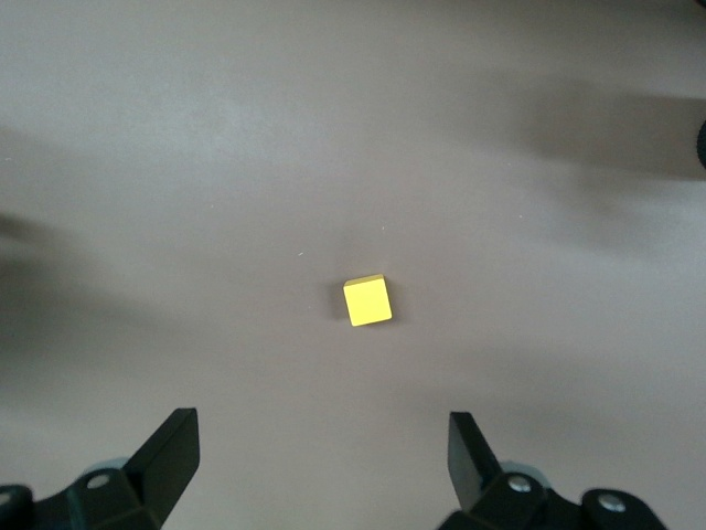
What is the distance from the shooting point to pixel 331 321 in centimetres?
56.4

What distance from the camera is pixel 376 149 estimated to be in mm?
537

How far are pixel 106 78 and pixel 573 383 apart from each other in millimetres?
723

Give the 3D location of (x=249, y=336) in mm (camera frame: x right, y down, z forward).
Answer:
(-142, 93, 572)

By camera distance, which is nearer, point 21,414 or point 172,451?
point 172,451

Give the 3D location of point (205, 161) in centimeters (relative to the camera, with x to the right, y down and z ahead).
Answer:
(-19.3, -13.5, 54.8)

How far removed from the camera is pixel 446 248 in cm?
54.7

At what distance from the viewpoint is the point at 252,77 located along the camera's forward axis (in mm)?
533

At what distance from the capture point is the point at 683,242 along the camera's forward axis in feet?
1.748

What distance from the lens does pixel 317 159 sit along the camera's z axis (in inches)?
21.32

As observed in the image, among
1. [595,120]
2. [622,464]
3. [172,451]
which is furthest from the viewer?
[622,464]

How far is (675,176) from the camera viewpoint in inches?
20.65

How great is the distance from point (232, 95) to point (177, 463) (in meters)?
0.500

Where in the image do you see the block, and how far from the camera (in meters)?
[367,301], 0.511 meters

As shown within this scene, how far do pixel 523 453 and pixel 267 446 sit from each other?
349 millimetres

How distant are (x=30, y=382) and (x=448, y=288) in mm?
592

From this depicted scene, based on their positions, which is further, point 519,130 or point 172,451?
point 519,130

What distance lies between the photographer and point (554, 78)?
518 mm
